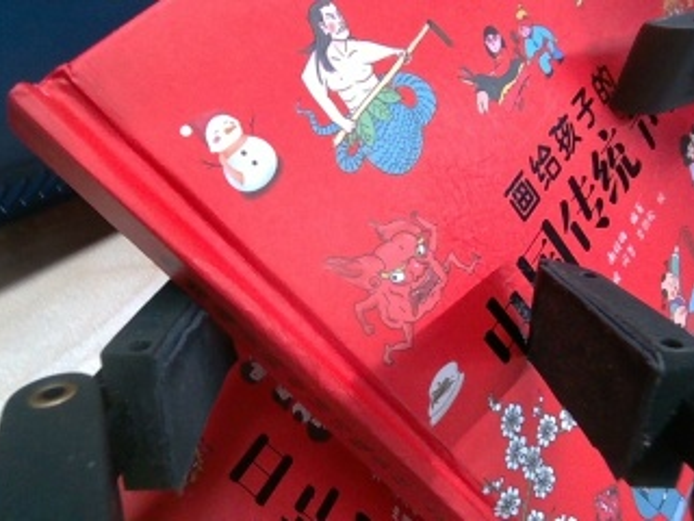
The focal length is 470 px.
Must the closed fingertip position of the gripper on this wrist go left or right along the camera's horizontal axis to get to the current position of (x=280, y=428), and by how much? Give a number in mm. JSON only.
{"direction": "left", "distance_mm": 20}

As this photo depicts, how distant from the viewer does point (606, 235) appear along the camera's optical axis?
0.364 ft

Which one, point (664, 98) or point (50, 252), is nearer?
point (664, 98)

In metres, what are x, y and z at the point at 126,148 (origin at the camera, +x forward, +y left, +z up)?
(0.061, 0.029, 0.015)

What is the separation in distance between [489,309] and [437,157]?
30 millimetres

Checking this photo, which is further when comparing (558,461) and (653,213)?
(653,213)

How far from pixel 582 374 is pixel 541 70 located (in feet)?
0.216

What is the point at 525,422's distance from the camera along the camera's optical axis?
92mm

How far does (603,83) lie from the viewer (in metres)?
0.119

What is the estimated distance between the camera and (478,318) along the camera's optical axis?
88 millimetres

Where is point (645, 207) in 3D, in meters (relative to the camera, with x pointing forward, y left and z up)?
(0.125, -0.079, 0.014)

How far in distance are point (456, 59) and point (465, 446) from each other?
72 millimetres

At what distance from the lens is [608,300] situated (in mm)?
76

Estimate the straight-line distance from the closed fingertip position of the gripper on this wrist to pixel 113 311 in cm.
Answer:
9.5

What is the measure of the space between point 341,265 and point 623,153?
3.54 inches

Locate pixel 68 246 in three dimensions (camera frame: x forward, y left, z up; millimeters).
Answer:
(160, 97, 5)

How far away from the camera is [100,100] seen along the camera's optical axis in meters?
0.060

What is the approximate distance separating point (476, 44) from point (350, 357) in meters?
0.067

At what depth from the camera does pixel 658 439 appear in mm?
65

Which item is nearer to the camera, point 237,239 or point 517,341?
point 237,239

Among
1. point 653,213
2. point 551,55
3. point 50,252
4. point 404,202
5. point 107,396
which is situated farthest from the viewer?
point 50,252

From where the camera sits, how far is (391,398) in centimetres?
7.7

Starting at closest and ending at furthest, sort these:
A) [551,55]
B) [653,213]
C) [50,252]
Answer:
[551,55], [653,213], [50,252]

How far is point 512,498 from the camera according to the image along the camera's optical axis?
88 millimetres

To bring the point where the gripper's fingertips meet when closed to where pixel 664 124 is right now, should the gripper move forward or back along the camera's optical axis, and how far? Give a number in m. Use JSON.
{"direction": "forward", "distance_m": 0.035}

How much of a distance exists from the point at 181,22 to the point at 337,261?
0.042 meters

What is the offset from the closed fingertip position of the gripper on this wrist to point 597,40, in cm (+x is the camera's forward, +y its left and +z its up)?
(0.8, -5.6, 6.3)
